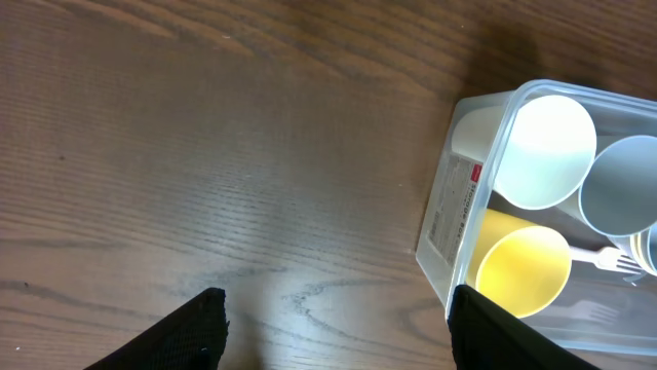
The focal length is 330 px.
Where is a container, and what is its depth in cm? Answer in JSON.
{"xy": [598, 318], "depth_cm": 38.4}
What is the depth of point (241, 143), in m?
0.283
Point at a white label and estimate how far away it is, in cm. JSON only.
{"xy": [464, 169], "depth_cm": 24.9}
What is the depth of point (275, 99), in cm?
27.8
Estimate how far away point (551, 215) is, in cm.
33.9
